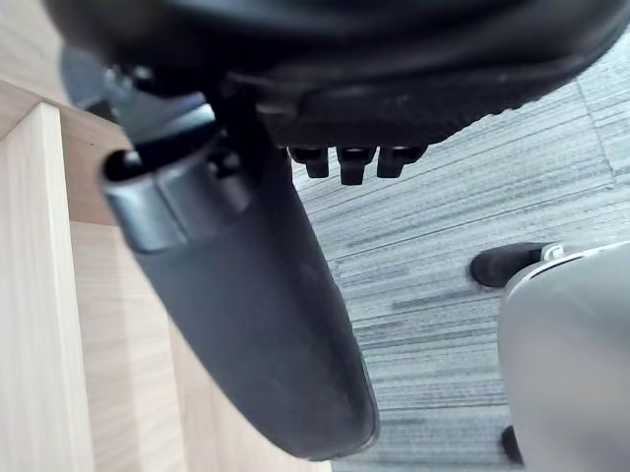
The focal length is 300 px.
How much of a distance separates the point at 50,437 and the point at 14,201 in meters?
0.251

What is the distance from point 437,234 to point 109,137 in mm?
547

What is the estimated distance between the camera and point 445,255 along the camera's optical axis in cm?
55.9

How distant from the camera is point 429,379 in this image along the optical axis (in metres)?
0.558

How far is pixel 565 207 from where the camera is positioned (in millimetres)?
487

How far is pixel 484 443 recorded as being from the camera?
51.3 centimetres

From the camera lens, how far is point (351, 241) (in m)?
0.642

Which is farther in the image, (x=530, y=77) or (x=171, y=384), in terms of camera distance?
(x=171, y=384)

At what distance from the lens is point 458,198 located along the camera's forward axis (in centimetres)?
55.7

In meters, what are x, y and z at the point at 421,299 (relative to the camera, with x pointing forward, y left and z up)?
(0.573, -0.196, -0.118)

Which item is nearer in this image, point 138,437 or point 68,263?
point 68,263

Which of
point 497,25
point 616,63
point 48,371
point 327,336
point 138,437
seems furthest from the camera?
point 138,437

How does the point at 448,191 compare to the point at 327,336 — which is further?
the point at 448,191

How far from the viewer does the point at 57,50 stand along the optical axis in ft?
0.903

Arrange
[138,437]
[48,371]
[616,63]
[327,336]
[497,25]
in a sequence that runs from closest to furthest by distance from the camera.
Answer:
[497,25], [327,336], [48,371], [616,63], [138,437]

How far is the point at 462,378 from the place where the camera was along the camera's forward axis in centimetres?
53.5

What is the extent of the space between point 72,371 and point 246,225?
1.178 ft

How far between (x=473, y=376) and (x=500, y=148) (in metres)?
0.408

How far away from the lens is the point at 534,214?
0.505 meters

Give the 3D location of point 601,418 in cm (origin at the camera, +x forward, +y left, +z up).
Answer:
(11.5, -11.3, -7.2)

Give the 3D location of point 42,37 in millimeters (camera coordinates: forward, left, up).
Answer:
(260, 250, 180)

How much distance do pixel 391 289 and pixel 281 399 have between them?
562mm

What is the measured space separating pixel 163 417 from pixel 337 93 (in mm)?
855
